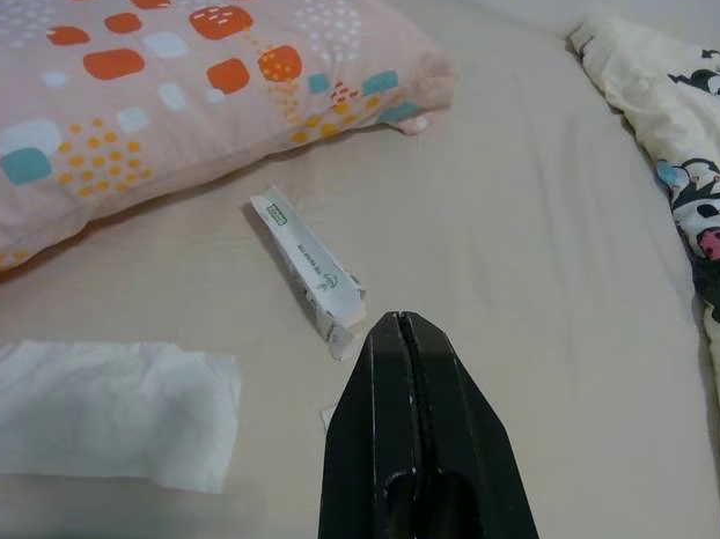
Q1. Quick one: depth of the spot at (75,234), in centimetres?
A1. Estimated at 34.7 centimetres.

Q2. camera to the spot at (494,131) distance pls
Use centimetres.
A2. Approximately 58.1 centimetres.

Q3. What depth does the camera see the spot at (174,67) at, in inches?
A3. The spot at (174,67) sits about 13.3 inches away.

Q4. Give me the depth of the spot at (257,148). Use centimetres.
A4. That's 38.6 centimetres.

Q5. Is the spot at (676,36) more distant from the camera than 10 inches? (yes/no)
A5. yes

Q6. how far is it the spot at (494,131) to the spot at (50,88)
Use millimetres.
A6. Approximately 468 millimetres.

